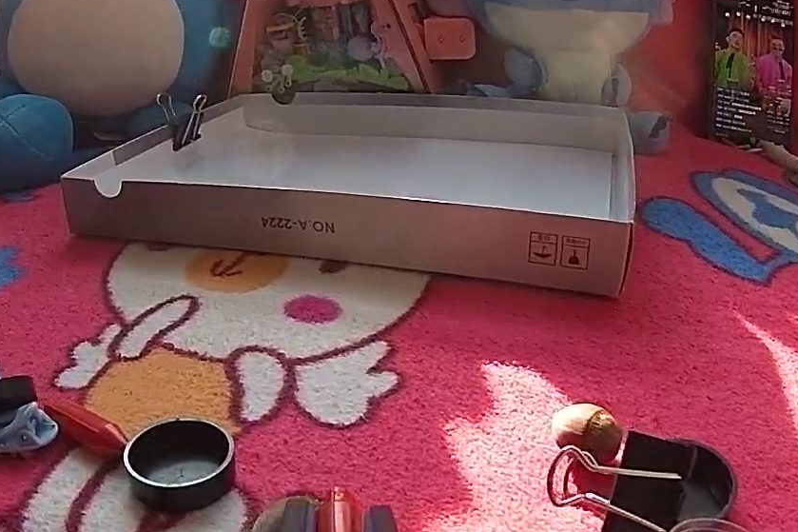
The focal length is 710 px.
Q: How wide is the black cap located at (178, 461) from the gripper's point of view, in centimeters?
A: 3.3cm
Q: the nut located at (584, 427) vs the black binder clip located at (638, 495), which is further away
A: the nut
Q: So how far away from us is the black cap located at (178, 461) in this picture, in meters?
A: 0.214m
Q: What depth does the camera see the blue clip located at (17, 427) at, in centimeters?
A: 21.5cm
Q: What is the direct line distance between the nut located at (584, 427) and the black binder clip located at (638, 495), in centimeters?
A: 3.3cm
